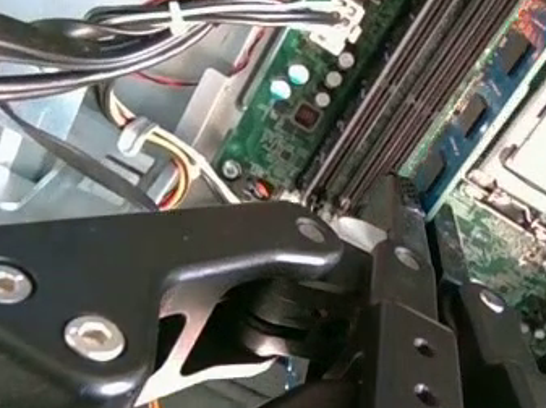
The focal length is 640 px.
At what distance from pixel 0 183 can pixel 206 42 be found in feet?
0.349

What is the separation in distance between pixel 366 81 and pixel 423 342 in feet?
0.556

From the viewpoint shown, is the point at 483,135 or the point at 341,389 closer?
the point at 341,389

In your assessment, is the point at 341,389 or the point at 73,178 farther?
the point at 73,178

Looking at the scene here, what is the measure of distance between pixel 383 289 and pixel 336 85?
15.2 cm

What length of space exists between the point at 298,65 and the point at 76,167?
0.296 ft

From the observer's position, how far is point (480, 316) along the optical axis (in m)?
0.117

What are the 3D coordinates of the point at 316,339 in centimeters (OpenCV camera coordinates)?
(0.8, 2.5, 11.5)

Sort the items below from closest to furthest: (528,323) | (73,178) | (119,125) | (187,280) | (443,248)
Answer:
(187,280), (443,248), (73,178), (119,125), (528,323)

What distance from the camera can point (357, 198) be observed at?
0.897ft

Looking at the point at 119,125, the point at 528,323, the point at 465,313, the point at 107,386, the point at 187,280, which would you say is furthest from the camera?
the point at 528,323

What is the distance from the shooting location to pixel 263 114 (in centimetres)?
27.0

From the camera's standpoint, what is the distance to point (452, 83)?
25.1 cm

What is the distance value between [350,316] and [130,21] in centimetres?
12.7

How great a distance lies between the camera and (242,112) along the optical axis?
0.279 metres

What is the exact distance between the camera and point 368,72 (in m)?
0.250

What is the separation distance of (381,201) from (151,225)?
7.3 cm

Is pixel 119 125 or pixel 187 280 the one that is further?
pixel 119 125

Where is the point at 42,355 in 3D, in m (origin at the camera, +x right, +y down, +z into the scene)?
(-0.024, 0.016, 0.071)

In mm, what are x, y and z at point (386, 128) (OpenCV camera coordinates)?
(46, -30, 259)

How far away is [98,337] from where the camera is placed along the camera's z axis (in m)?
0.076

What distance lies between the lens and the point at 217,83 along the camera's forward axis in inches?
10.72

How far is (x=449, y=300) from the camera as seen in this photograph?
125mm
